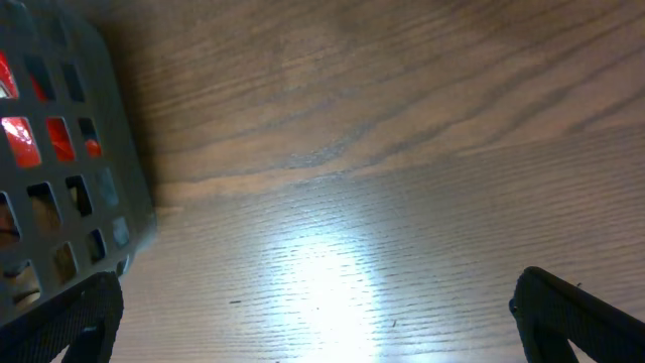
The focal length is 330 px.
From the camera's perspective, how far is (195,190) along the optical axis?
26.8cm

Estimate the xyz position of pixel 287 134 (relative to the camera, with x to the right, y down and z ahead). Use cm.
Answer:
(-2.4, -3.4, 24.2)

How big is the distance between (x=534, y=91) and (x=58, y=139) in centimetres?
30.0

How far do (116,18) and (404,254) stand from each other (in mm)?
285

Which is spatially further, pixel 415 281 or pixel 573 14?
pixel 415 281

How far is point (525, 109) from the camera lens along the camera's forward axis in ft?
0.676

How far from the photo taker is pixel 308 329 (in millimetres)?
273

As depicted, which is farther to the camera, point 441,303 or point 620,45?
point 441,303

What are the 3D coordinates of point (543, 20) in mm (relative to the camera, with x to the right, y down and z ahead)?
(134, -96, 194)

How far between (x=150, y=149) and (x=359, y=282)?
0.659 ft

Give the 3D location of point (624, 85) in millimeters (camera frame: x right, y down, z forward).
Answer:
(181, -56, 193)

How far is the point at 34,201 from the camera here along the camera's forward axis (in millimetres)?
178

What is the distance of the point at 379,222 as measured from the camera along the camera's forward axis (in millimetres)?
241

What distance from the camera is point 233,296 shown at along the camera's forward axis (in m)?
0.282

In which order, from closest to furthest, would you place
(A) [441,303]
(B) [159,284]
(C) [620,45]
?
1. (C) [620,45]
2. (A) [441,303]
3. (B) [159,284]

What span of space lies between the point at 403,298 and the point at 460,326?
4.6 cm

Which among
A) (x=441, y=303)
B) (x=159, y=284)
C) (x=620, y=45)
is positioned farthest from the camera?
(x=159, y=284)

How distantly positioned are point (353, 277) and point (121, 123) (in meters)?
0.220

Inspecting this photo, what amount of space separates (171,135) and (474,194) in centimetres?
23.3

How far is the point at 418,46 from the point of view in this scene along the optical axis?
0.211 metres

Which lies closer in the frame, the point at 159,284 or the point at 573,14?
the point at 573,14

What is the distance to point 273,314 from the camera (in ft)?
0.910

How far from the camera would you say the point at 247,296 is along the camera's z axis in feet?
0.917
